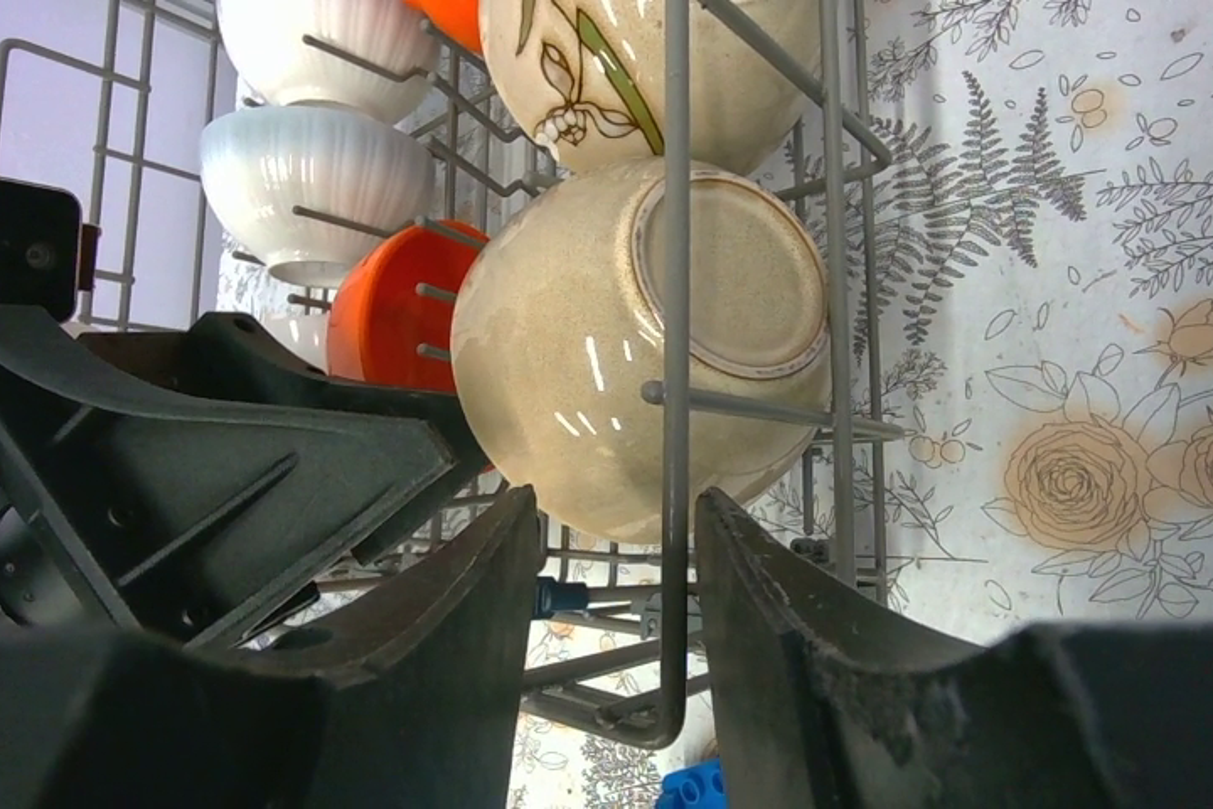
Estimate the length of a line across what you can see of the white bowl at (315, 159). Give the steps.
Actual size: about 11.0 cm
Edge pixels: (208, 197), (432, 197)
Size in pixels = 432 - 208 = 224 px
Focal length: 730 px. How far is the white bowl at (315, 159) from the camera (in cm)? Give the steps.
Distance from the camera = focal length * actual size / size in pixels = 730 * 11.0 / 224 = 35.8 cm
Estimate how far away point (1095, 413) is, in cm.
22.7
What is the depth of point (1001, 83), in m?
0.255
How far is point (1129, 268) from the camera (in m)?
0.225
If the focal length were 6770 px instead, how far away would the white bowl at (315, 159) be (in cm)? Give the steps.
Distance from the camera = focal length * actual size / size in pixels = 6770 * 11.0 / 224 = 332.5 cm
